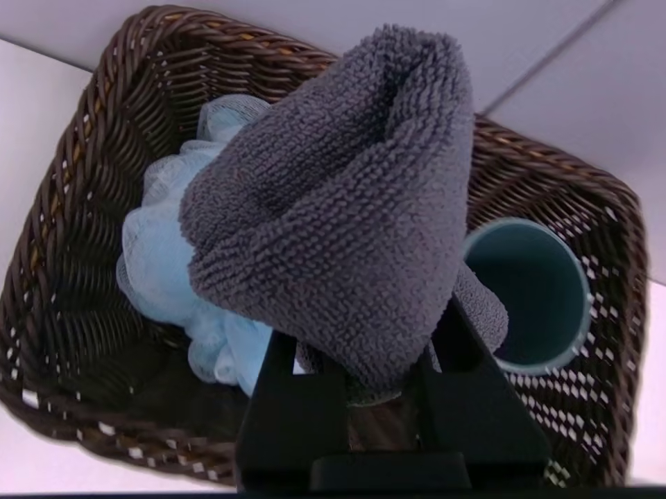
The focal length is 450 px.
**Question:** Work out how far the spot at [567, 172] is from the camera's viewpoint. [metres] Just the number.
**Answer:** 0.252

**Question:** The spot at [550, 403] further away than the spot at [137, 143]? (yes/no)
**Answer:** Yes.

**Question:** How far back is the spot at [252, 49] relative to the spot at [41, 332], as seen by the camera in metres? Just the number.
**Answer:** 0.043

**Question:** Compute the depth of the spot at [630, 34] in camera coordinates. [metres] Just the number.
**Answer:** 0.177

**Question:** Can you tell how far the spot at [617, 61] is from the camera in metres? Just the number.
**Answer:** 0.190

